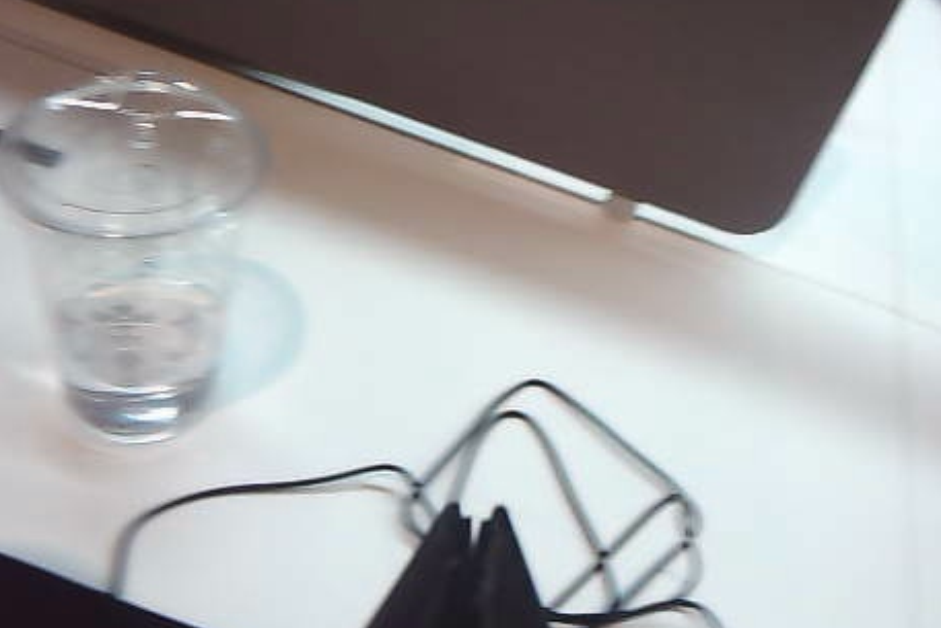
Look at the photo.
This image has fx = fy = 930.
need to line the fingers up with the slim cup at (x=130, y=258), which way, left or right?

left

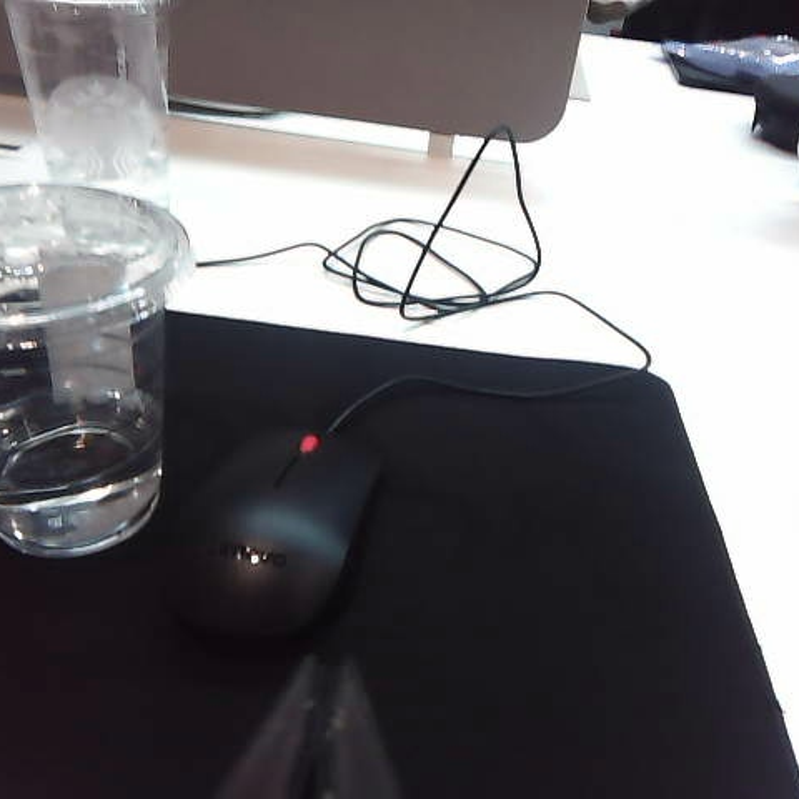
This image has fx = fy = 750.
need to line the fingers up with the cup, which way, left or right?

left

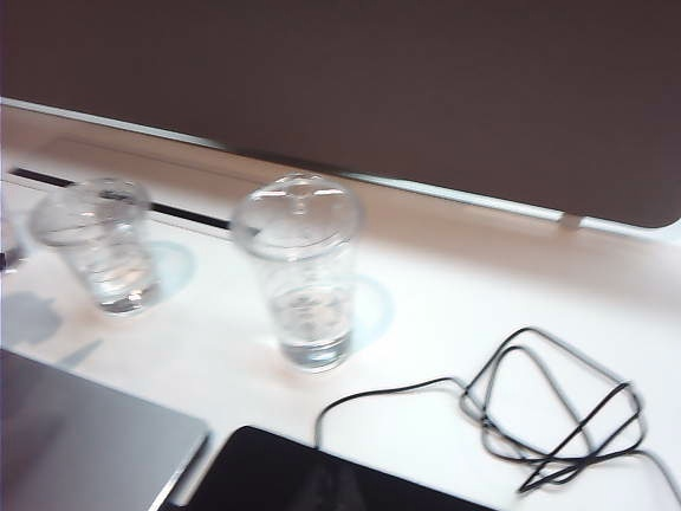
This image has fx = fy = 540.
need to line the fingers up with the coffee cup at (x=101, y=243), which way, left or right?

left

